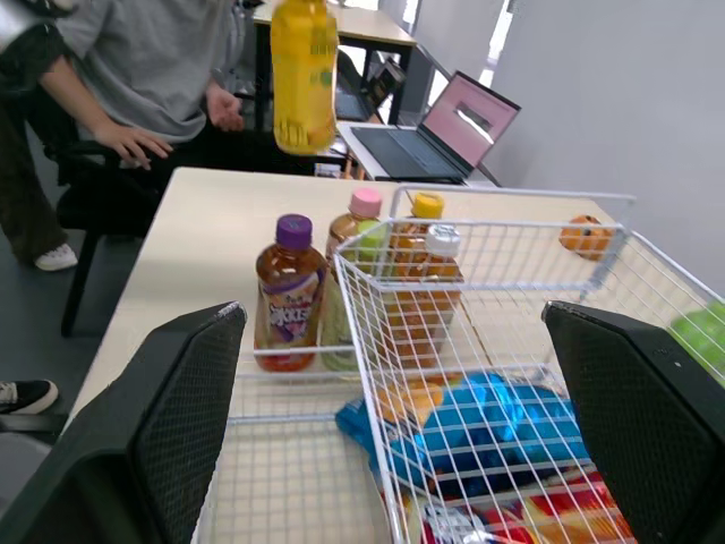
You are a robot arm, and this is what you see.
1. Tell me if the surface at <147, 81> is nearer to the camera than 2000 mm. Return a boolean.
true
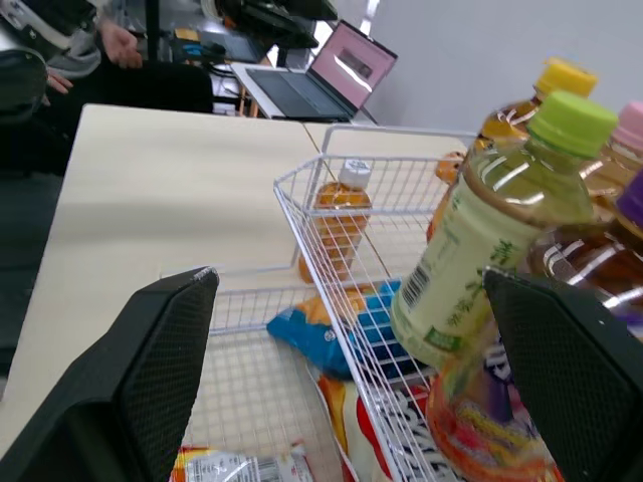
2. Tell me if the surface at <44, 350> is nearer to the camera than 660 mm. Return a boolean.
true
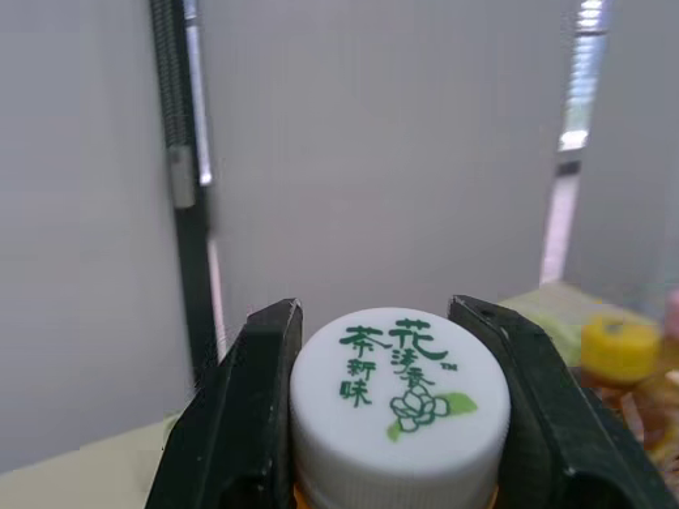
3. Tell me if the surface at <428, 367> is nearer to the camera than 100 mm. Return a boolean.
true
